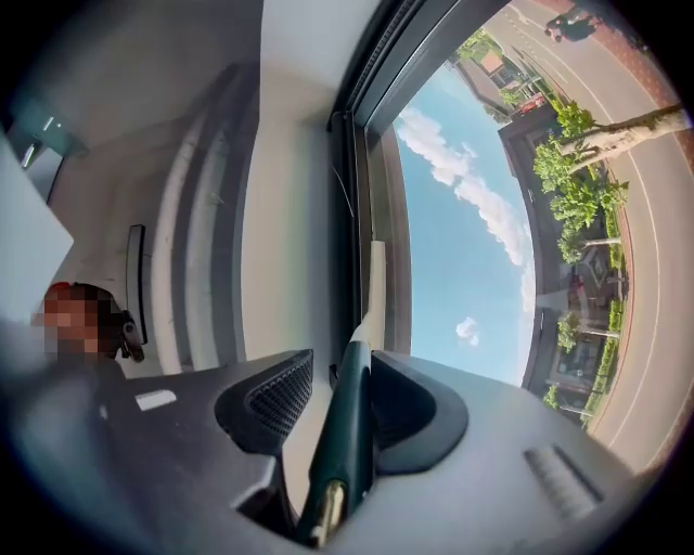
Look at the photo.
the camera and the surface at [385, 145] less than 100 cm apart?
yes
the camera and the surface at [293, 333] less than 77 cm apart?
yes
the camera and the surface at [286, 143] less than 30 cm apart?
no
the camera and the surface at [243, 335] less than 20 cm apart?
no
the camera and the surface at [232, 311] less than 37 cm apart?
no
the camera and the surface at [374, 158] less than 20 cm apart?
no
